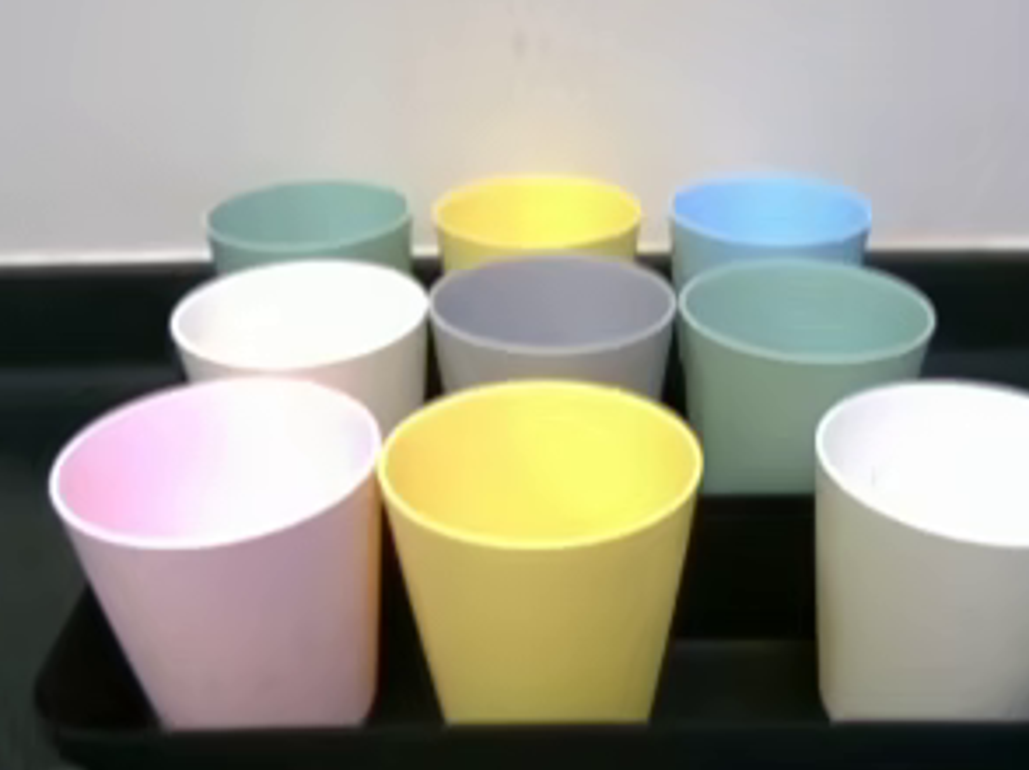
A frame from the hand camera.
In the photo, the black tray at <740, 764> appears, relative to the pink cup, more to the right.
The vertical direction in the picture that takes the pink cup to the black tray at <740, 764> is down.
